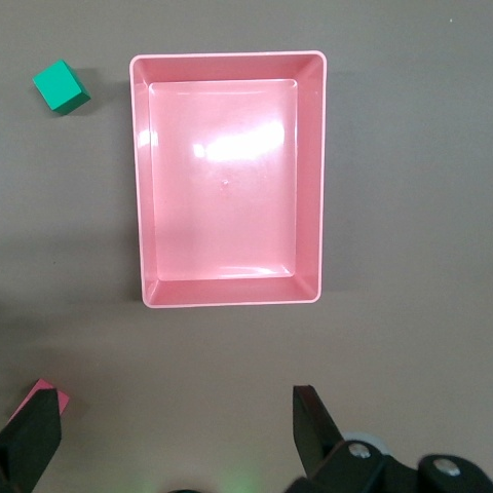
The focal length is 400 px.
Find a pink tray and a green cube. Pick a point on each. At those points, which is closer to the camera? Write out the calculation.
Pink tray: at (226, 180), depth ≈ 60.3 cm
Green cube: at (62, 86), depth ≈ 52.9 cm
Depths: 52.9 < 60.3
Answer: green cube
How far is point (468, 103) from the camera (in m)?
0.58
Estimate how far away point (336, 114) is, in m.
0.59
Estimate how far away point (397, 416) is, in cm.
68.6
